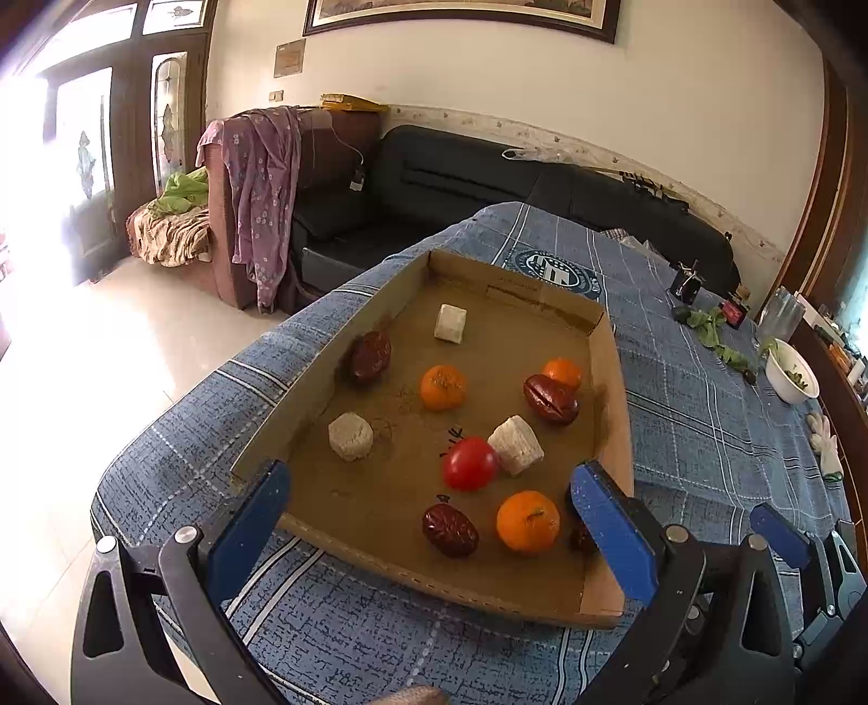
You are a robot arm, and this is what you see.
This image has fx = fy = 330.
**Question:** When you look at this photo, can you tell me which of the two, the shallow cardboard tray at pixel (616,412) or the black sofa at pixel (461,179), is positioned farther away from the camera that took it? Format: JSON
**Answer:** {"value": "black sofa"}

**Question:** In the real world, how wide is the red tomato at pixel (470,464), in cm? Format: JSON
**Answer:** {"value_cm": 3.3}

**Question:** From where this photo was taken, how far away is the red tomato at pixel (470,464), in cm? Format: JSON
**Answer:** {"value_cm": 17.4}

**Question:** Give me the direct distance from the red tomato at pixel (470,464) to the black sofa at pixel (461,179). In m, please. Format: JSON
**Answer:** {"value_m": 1.457}

